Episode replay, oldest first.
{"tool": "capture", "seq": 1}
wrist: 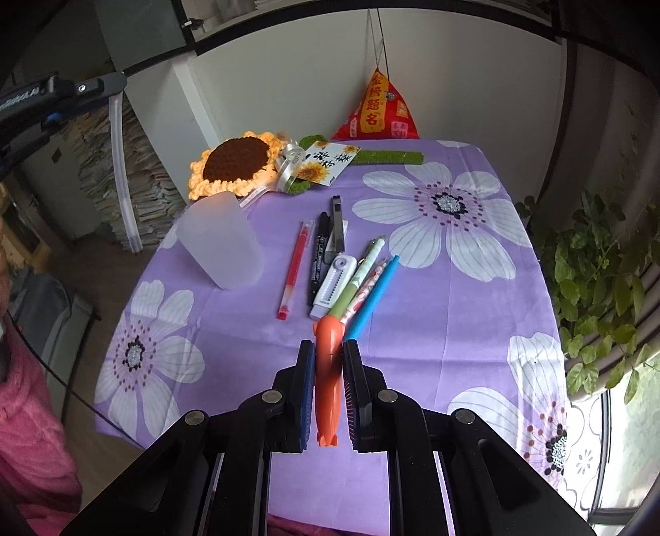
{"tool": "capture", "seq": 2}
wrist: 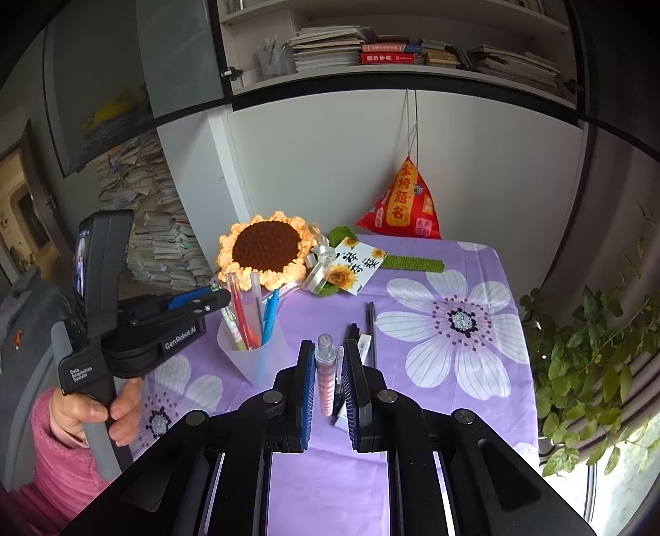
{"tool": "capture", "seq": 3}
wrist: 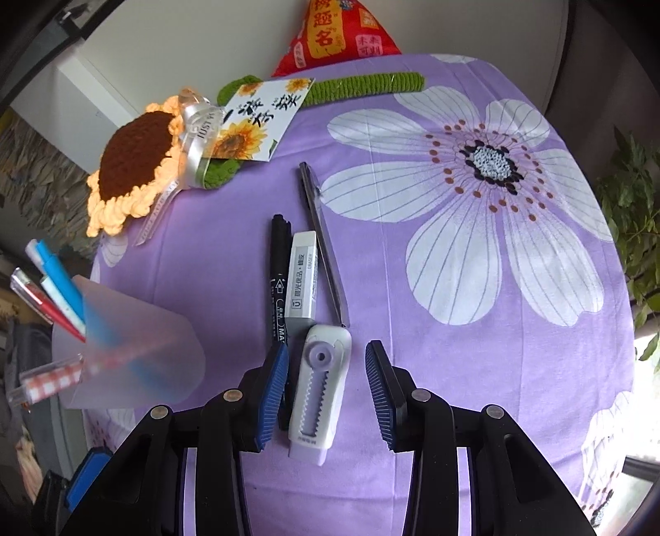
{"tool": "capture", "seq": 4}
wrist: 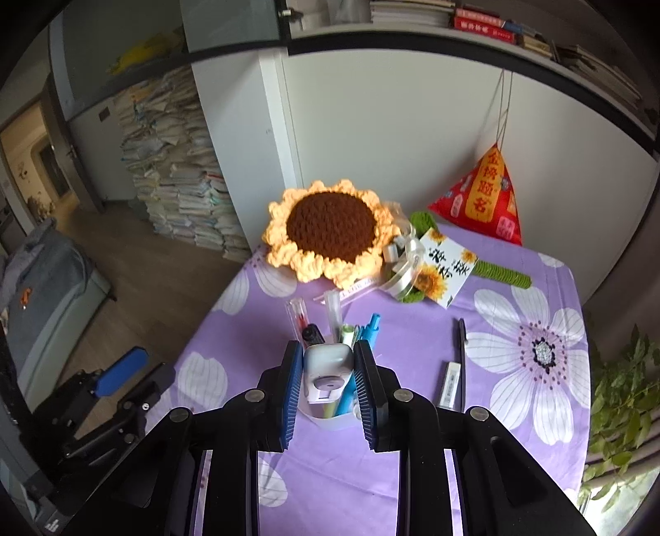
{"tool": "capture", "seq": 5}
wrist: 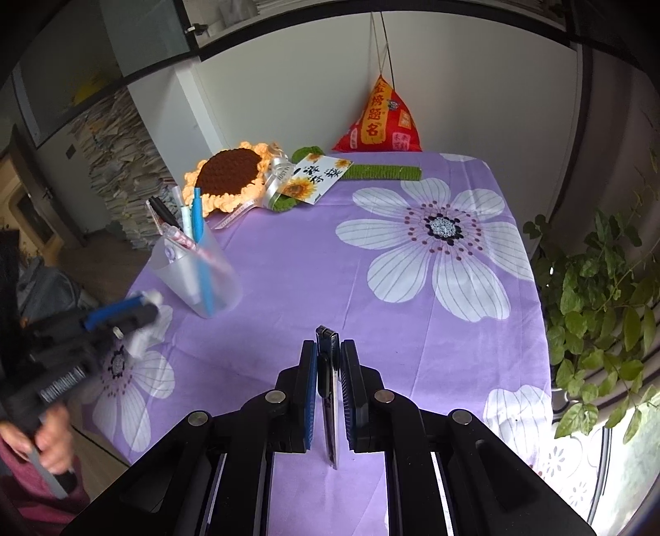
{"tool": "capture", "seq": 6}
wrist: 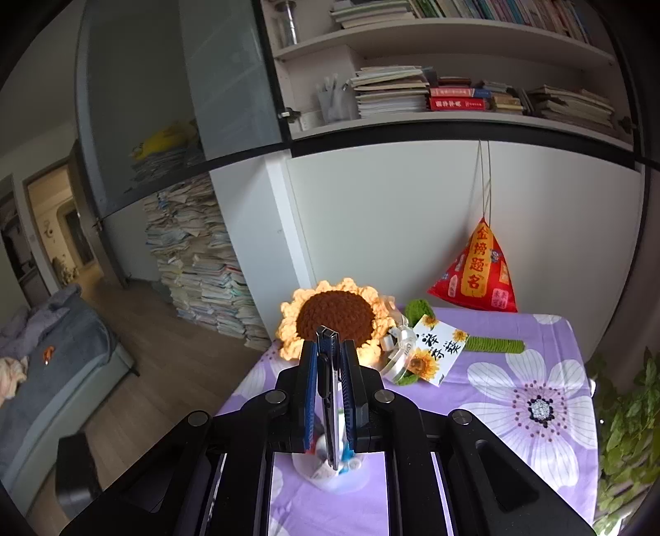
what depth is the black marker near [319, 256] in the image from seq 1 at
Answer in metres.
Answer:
0.287 m.
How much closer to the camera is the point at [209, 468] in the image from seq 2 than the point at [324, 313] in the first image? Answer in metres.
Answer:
0.185 m.
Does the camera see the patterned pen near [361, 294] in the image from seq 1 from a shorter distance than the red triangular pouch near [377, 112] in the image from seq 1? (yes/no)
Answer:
Yes.
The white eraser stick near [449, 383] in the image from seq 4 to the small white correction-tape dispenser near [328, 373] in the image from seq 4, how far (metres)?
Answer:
0.198 m.
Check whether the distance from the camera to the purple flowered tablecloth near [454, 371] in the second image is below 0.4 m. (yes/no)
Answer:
Yes.
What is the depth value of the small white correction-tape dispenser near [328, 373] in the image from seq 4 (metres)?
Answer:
0.117 m.
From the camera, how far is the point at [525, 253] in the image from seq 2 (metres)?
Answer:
0.654 m.
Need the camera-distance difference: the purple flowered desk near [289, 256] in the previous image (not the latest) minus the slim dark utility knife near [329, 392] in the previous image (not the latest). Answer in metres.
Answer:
0.187 m.
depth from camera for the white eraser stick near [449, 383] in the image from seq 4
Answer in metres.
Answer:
0.244 m.
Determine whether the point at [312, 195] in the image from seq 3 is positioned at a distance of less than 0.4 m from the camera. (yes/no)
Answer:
Yes.
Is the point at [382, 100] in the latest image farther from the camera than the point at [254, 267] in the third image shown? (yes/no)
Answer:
Yes.
